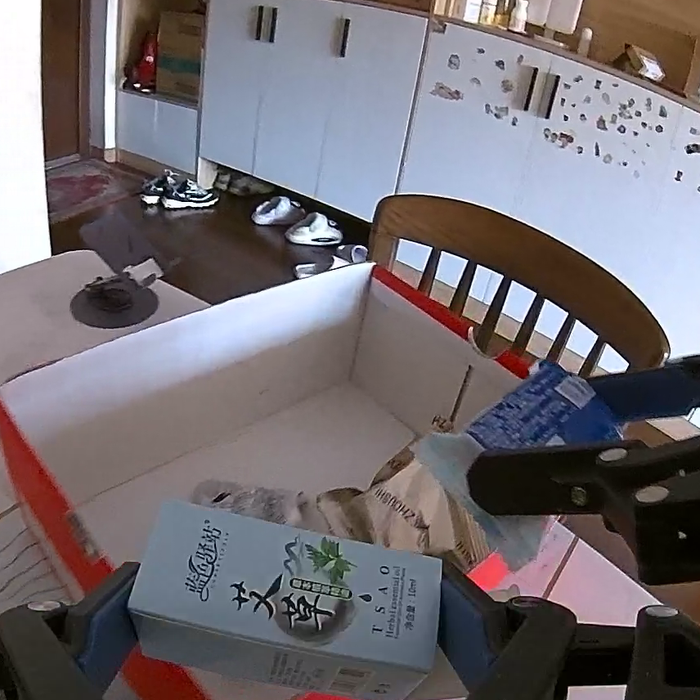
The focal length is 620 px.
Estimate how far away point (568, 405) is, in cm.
19.2
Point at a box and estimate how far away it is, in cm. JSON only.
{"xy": [180, 34], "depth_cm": 224.3}
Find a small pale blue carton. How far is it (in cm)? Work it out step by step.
Position in the image: (231, 595)
Edges: (138, 574), (435, 640)
Span in the image = √((435 − 138)² + (640 − 574)²) = 304 px
Real span ≈ 6.4 cm
Distance from the camera = focal length × real span / span in the image = 620 × 6.4 / 304 = 13.1 cm
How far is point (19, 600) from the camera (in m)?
0.317
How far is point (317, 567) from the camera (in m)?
0.128
